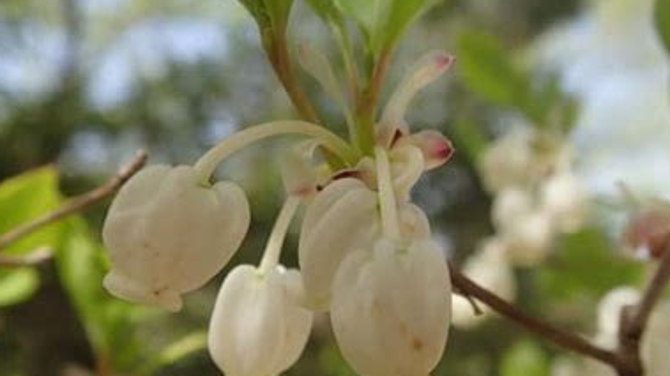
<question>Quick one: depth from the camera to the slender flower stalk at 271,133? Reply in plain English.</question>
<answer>I'd estimate 97 mm.</answer>
